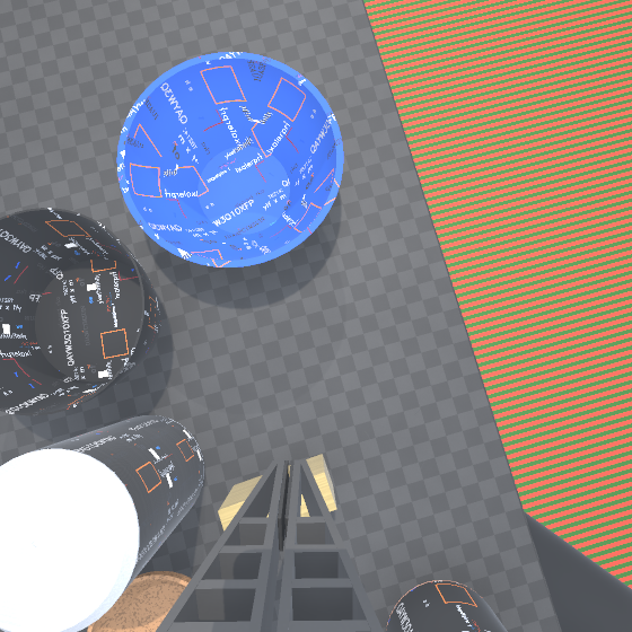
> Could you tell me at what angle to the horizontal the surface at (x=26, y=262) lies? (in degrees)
around 76°
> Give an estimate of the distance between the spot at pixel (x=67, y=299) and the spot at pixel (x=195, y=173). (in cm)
around 12.4 cm
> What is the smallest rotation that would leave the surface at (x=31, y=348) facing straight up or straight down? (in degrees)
around 75°
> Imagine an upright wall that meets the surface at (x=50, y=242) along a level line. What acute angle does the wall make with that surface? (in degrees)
around 13°
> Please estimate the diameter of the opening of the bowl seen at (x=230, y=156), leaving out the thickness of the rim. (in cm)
around 12.6 cm
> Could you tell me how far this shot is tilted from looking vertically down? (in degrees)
around 6°
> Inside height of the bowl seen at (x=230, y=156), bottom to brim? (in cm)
around 4.8 cm
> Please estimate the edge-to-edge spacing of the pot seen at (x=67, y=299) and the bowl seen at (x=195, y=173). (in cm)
around 1.3 cm
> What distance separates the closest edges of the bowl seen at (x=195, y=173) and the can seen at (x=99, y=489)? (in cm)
around 9.9 cm
